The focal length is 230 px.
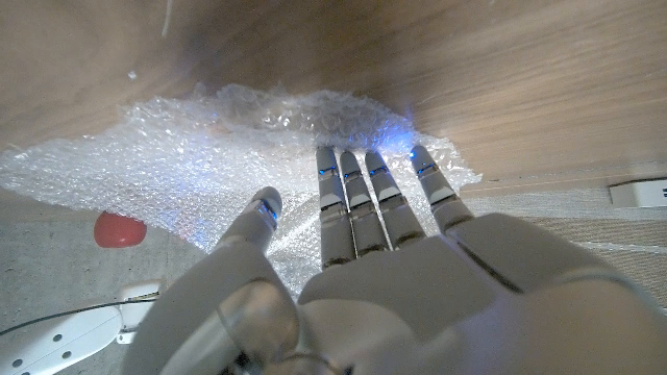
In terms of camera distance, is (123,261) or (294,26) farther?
(123,261)

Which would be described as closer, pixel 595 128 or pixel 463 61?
pixel 463 61

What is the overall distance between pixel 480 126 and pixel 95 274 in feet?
3.40

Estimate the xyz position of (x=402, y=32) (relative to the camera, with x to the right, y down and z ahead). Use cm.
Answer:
(2.1, -4.3, 6.7)

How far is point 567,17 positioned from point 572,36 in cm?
1.1

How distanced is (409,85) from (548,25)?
0.04 m

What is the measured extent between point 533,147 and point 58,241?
1.06 metres

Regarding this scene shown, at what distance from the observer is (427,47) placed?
7.2 cm

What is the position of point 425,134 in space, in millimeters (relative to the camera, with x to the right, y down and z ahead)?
(55, -31, 131)

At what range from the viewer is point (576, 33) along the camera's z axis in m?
0.07

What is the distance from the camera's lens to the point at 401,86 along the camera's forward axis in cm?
9.1

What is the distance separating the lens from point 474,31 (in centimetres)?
6.7

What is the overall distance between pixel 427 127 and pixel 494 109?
0.03 metres

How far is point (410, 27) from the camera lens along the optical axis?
0.213 ft

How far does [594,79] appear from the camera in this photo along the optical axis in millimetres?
91

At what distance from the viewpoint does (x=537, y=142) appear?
152mm

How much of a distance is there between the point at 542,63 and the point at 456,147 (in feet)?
0.24

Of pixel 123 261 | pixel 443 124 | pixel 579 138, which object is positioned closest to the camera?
pixel 443 124

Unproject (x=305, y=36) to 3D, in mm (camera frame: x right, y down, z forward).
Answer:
(-7, -42, 67)

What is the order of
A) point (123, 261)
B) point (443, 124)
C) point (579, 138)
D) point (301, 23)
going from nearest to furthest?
point (301, 23)
point (443, 124)
point (579, 138)
point (123, 261)

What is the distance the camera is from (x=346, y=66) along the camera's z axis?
0.258ft

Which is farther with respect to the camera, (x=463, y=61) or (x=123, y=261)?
(x=123, y=261)

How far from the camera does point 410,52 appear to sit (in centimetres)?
7.4
